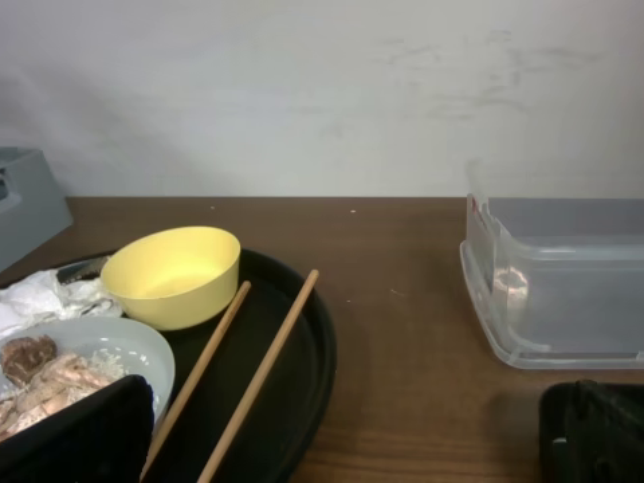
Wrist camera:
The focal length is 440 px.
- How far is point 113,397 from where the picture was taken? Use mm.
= 85
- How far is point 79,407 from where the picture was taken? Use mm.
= 79
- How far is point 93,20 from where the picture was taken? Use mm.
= 572
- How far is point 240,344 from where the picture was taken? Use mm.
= 370
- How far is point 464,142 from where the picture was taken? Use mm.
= 565
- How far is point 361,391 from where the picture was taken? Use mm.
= 316
